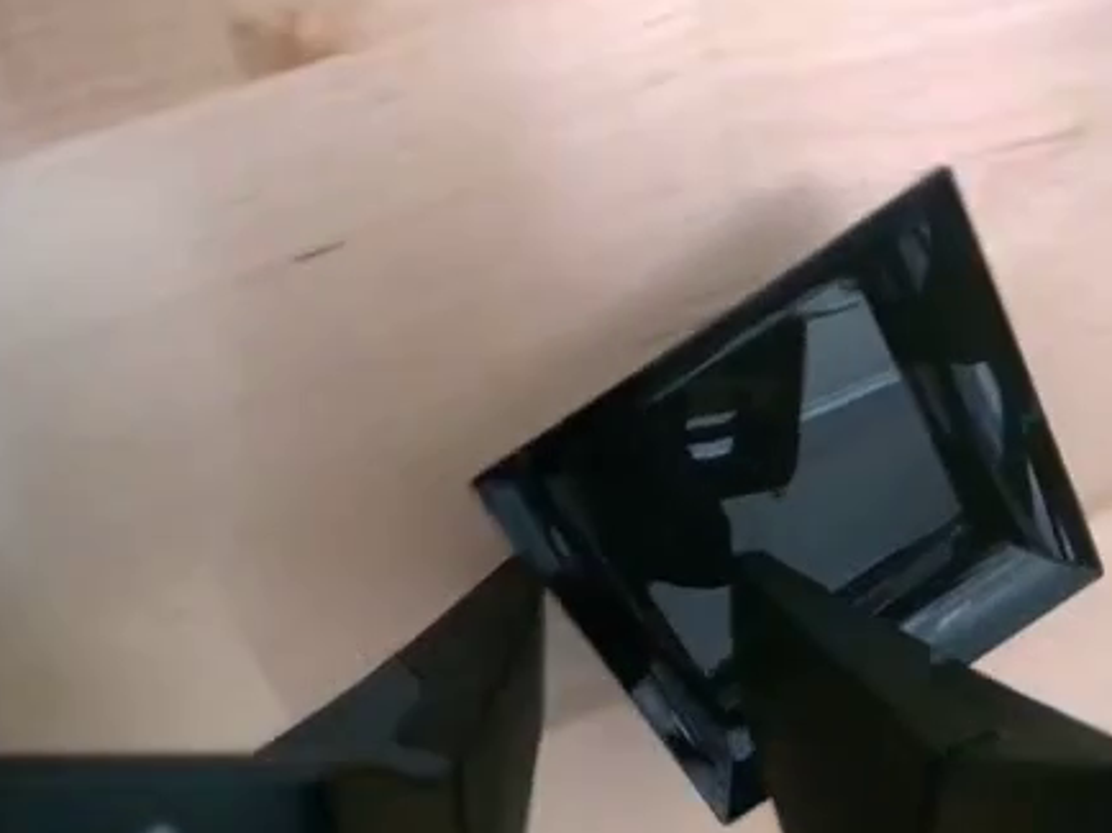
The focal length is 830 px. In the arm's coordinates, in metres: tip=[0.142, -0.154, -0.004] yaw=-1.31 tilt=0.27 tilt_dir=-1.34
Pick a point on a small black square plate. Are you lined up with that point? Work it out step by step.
Small black square plate: at (805, 506)
Spot straight below the gripper: (643, 596)
Gap right in the picture ≈ 0.017 m
Gap up in the picture ≈ 0.014 m
Picture right, in the arm's axes = (cos(yaw), sin(yaw)) = (cos(-1.31), sin(-1.31)) = (0.258, -0.966)
Picture up, in the arm's axes = (-sin(yaw), cos(yaw)) = (0.966, 0.258)
Move = gap right × picture right + gap up × picture up = 0.017 × (0.258, -0.966) + 0.014 × (0.966, 0.258) = (0.018, -0.013) m
New position = tip + move = (0.142, -0.154) + (0.018, -0.013) = (0.160, -0.167) m
Distance to move = √(0.018² + (-0.013)²) = 0.022 m
Lined up (within 0.02 m)? 0.022 ≥ 0.02, so no
